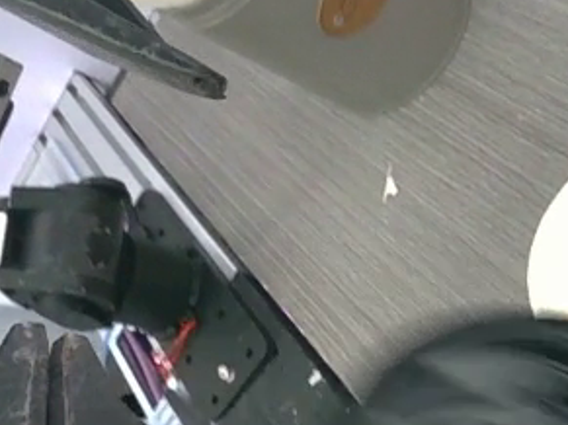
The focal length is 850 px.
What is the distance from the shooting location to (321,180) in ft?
1.819

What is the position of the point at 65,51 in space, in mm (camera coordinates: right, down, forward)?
(-210, -157, 800)

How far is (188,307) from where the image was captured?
22.86 inches

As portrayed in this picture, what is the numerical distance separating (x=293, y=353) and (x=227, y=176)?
0.502 ft

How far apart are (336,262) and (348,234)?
1.8 cm

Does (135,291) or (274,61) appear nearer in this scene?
(274,61)

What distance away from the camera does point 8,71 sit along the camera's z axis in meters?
0.262

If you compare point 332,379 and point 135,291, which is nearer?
point 332,379

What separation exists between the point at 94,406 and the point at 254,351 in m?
0.442

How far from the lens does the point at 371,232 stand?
0.515 meters

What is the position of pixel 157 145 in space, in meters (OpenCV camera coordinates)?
(-0.104, -0.055, 0.692)

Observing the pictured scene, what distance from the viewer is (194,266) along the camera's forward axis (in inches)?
23.25

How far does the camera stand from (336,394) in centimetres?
49.6

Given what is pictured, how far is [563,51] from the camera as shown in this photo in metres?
0.466

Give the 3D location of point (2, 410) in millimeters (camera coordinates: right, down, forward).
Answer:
(-33, 24, 96)

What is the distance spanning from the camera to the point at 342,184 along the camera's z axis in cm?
53.9

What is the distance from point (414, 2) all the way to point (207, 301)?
0.229 meters

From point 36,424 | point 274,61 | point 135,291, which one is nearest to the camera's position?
point 36,424

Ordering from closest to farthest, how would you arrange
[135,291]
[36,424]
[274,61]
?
[36,424] < [274,61] < [135,291]

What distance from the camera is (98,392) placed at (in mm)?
107

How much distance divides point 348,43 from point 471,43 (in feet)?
0.245

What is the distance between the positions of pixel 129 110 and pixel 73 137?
83mm

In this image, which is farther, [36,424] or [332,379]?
[332,379]
